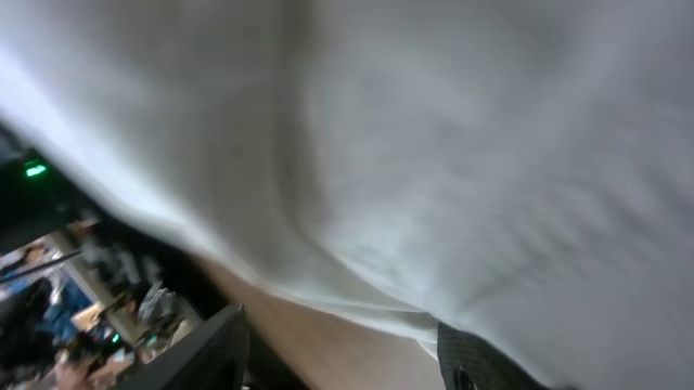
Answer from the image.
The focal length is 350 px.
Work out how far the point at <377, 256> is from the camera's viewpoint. Somewhere near 104 millimeters.
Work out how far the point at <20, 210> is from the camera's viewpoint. Somewhere near 257 millimeters.
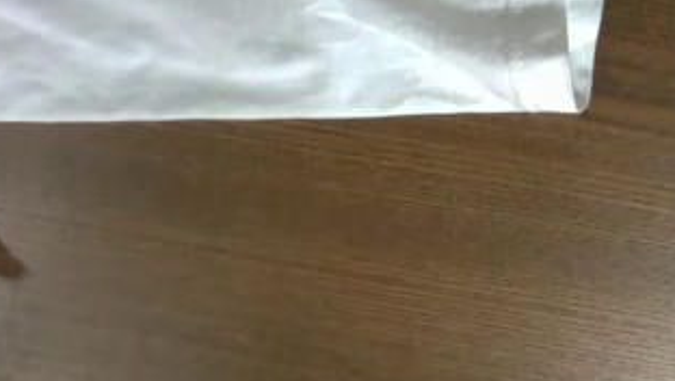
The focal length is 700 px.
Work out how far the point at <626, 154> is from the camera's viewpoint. Somewhere near 236 millimeters.
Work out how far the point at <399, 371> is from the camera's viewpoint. Somewhere near 274 millimeters.
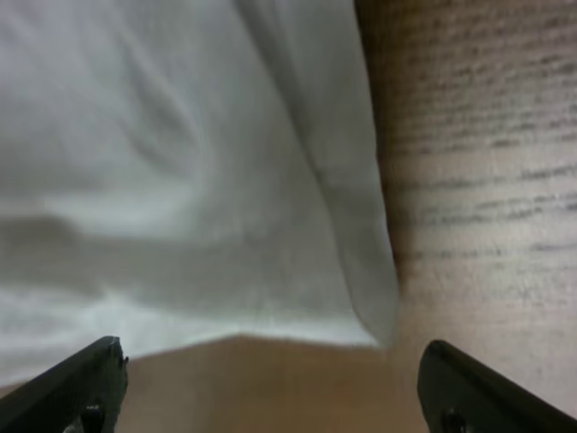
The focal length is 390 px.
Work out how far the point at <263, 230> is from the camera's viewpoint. Somewhere near 99 millimeters.
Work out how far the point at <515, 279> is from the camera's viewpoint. Somewhere near 100 millimeters.
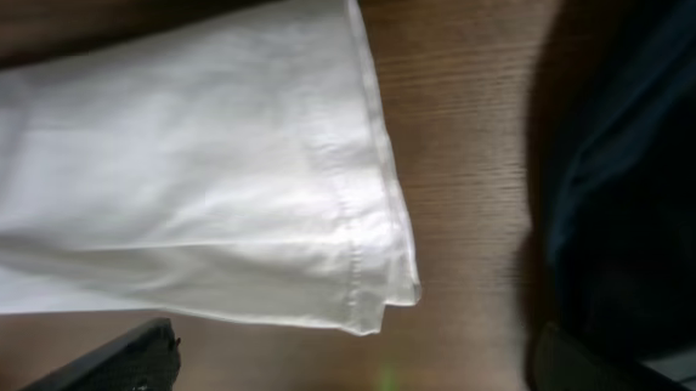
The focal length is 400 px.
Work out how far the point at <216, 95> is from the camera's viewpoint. Somewhere near 150 millimeters.
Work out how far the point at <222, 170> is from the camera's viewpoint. Somewhere near 170 millimeters.
